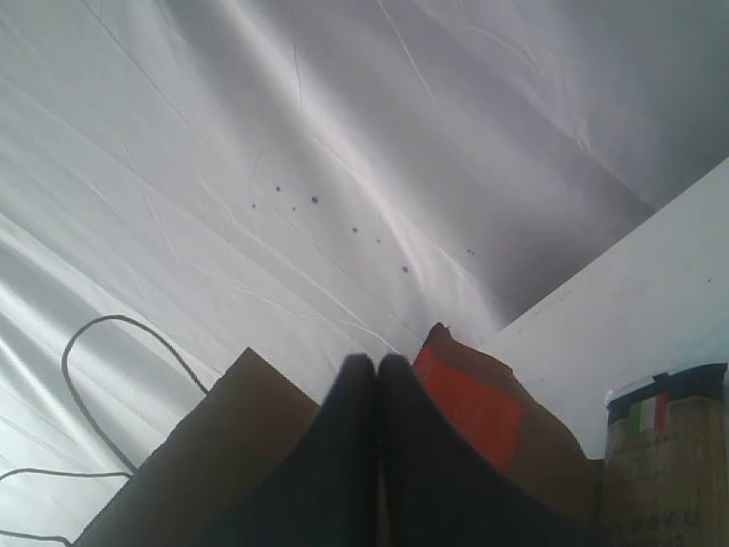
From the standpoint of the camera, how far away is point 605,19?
679 mm

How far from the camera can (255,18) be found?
792 millimetres

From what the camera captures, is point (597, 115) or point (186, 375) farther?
point (186, 375)

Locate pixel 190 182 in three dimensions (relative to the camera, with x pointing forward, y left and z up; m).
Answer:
(0.936, 0.283, 0.114)

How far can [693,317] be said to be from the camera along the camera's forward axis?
498 mm

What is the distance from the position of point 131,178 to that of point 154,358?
39.2cm

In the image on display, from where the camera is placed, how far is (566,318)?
0.686 metres

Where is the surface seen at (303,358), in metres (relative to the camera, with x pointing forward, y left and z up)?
(1.053, 0.108, -0.201)

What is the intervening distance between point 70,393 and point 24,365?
118 mm

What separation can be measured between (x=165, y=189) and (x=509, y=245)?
22.53 inches

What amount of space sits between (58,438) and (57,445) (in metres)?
0.032

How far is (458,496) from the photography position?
67 millimetres

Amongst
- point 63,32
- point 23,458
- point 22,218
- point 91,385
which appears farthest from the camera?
point 23,458

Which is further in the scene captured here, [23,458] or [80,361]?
[23,458]

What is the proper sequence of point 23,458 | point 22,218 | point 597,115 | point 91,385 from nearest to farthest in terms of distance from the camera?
point 597,115, point 22,218, point 91,385, point 23,458

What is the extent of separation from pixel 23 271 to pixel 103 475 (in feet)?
2.060

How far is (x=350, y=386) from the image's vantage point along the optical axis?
0.098 metres

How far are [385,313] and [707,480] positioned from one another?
0.648 metres

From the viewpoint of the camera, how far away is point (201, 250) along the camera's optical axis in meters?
0.997

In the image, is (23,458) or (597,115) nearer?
(597,115)

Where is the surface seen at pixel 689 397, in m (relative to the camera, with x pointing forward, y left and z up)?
(0.395, -0.229, -0.102)

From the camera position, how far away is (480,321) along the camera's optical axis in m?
0.911

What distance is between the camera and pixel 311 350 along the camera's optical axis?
1.040m
